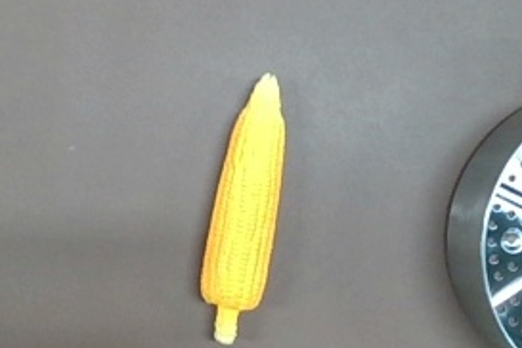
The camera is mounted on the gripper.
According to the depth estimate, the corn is 55.6 cm from the camera.
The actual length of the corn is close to 21.0 cm.
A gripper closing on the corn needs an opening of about 4.6 cm.
